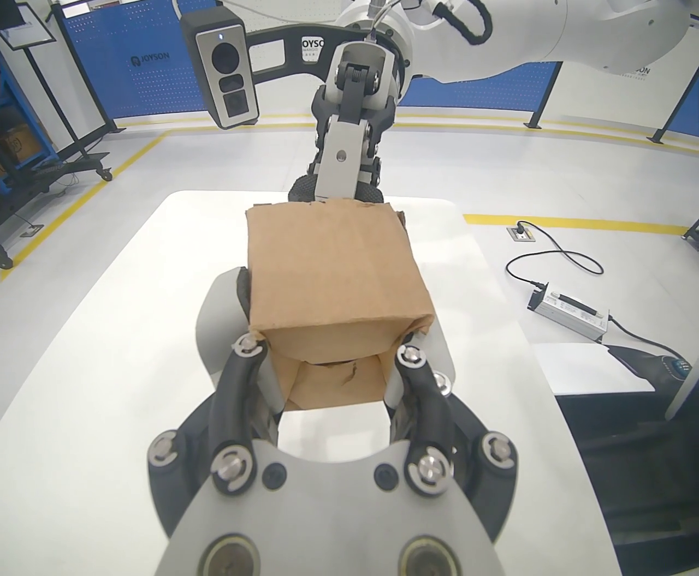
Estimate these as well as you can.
How far does point (491,483) lie from the point of view of this shot?
=> Around 6.1 cm.
How far from the camera would you say point (141,282) is?
=> Around 37.3 cm.
I'm wondering how far point (178,71) is from point (564,192).
=> Around 346.3 cm.
